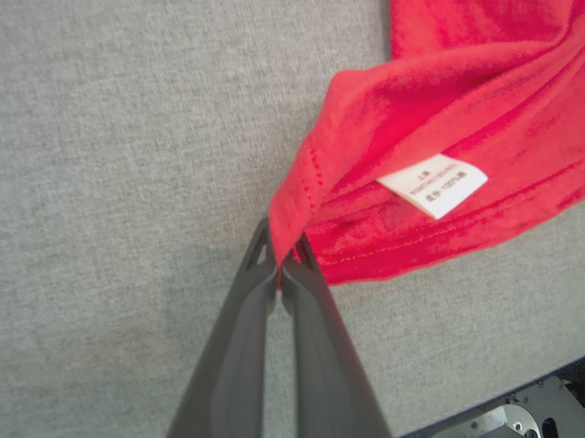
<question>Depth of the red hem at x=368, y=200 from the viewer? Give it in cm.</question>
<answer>11.9</answer>
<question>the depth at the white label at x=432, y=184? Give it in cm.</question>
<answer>10.5</answer>
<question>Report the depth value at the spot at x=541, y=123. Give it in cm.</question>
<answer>13.9</answer>
